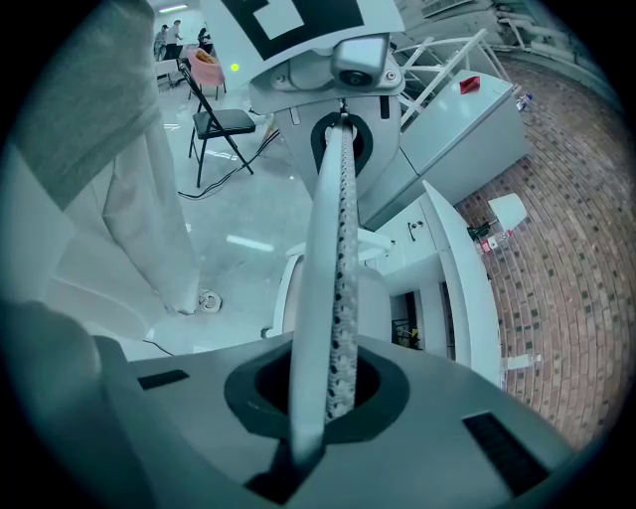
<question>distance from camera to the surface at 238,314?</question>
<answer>Around 70.3 centimetres.</answer>
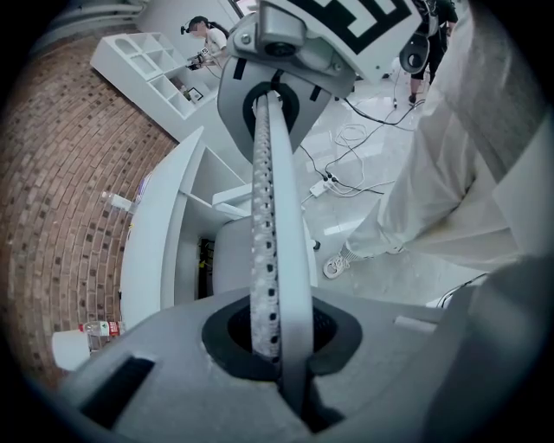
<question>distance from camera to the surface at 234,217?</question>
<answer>Around 68.2 centimetres.</answer>
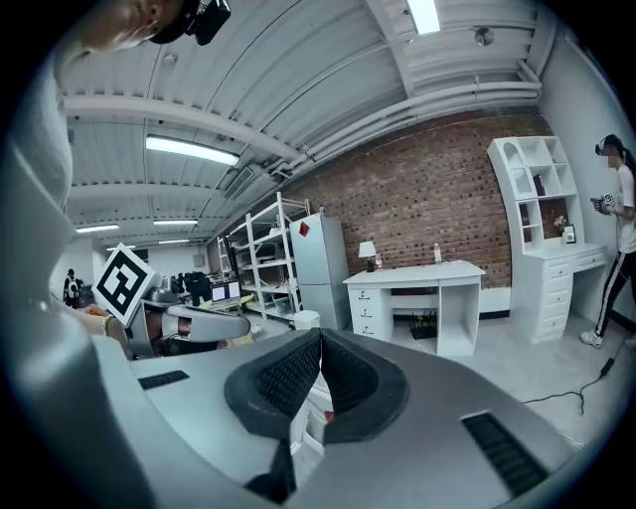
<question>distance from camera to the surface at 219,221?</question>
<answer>Around 481.3 centimetres.</answer>
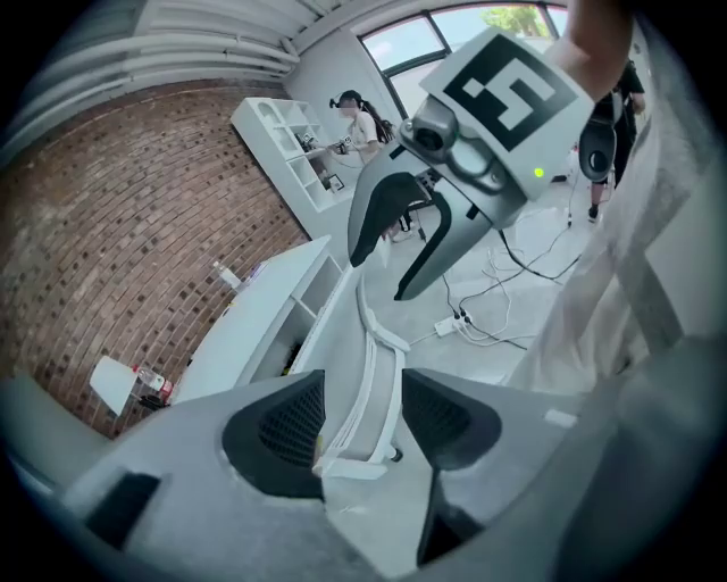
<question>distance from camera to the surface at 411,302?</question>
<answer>Around 124.5 centimetres.</answer>
